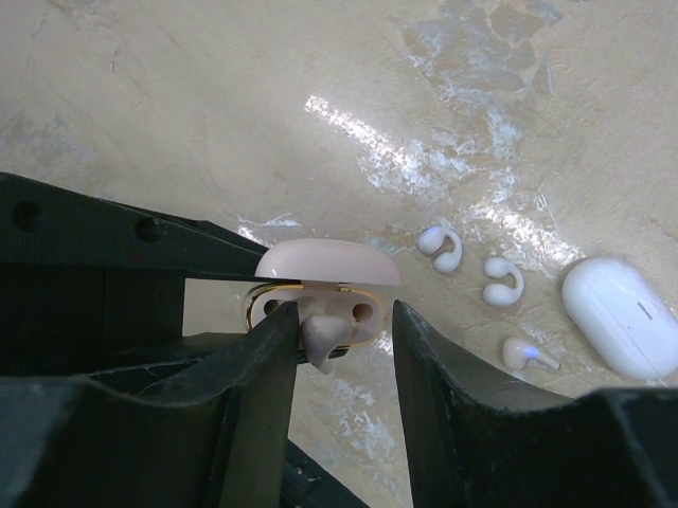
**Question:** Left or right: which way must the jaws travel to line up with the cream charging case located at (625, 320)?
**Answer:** right

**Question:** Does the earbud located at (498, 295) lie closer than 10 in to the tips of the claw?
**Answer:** yes

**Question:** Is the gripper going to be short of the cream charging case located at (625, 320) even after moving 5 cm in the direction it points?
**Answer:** no

